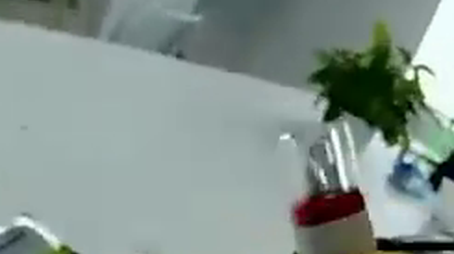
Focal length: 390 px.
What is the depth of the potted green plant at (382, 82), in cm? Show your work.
Physical size ≈ 33.5 cm
Edges: (317, 58), (425, 98)
Size in the image = sqrt((425 - 317)^2 + (98 - 58)^2) = 115 px
Depth = focal length * physical size / size in the image = 390 * 33.5 / 115 = 113.6 cm
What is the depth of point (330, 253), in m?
0.19
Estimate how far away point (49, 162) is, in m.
0.50
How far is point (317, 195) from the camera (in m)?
0.20
